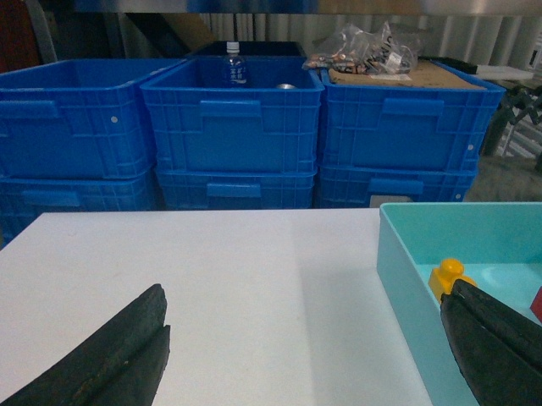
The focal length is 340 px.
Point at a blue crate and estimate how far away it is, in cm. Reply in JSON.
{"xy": [212, 127], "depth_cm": 60.2}
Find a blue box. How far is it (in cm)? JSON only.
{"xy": [25, 198], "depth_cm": 62.6}
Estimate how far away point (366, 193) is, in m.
0.703
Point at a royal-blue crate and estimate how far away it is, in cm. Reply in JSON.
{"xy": [189, 190], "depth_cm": 66.8}
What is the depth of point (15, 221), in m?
0.662
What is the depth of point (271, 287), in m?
0.455
